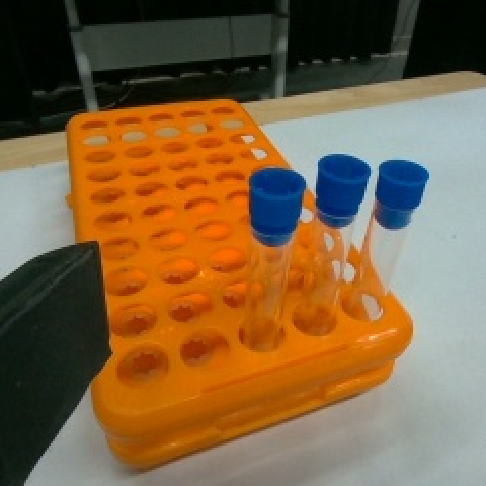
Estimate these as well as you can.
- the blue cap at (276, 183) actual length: 22 millimeters
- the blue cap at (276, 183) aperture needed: 14 millimeters
